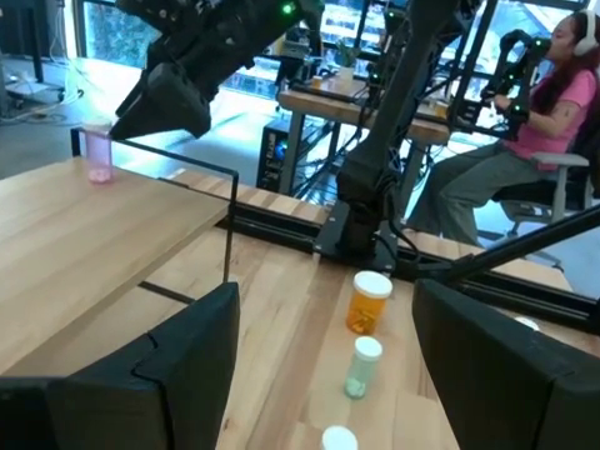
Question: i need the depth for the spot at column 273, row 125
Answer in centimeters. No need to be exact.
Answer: Depth: 267 centimeters.

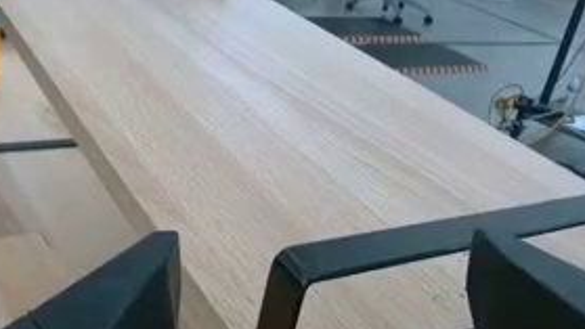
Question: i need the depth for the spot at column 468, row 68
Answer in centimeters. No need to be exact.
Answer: Depth: 426 centimeters.

